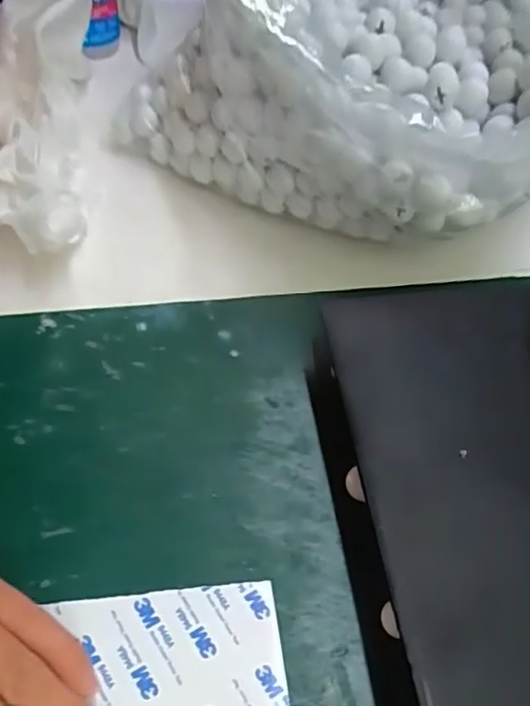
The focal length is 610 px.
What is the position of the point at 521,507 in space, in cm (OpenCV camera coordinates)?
(10.8, 6.7, 25.0)

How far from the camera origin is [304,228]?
0.378 m

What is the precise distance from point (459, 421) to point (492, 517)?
46 mm

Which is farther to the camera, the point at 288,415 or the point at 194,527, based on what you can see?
the point at 288,415

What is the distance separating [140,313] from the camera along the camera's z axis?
0.332m

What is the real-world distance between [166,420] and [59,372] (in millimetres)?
59

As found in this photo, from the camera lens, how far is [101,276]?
1.405 ft

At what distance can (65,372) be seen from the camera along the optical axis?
0.304 meters

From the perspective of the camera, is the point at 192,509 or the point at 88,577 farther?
the point at 192,509

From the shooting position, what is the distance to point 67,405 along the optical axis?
0.292m

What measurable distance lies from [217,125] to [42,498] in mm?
222

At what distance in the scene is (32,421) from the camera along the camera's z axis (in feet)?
0.931

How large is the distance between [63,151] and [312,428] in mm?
221

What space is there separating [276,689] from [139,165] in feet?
1.032

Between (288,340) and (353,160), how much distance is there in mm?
88

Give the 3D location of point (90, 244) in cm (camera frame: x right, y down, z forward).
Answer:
(-11.1, -6.1, 41.0)

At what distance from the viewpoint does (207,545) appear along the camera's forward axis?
0.830ft

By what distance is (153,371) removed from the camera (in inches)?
12.31

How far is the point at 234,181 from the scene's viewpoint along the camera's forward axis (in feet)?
1.234

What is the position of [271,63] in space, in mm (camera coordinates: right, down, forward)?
(3, -129, 327)

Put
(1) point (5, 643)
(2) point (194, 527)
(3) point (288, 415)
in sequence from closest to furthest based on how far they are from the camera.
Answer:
(1) point (5, 643), (2) point (194, 527), (3) point (288, 415)

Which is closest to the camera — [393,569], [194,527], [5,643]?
[5,643]

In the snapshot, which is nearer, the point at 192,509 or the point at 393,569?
the point at 393,569
